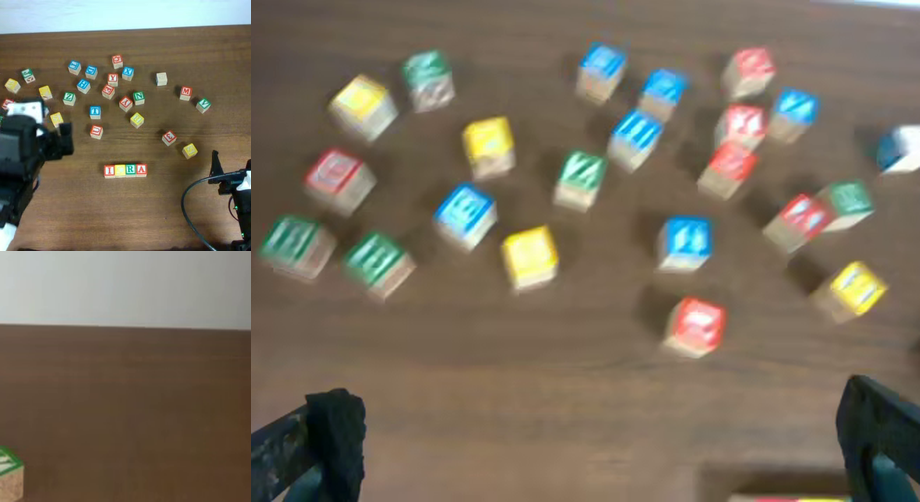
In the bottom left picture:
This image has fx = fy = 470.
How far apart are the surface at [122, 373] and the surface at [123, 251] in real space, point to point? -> Around 163 millimetres.
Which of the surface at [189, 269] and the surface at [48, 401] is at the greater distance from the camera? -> It would be the surface at [189, 269].
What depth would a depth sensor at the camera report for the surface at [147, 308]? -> The camera is 637 millimetres from the surface at [147, 308].
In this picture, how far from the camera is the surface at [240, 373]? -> I'd say 564 millimetres.
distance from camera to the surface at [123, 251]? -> I'd say 594 millimetres.
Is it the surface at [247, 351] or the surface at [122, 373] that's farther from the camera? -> The surface at [247, 351], it's more distant.
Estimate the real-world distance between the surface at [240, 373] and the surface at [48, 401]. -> Somewhere around 222 millimetres.
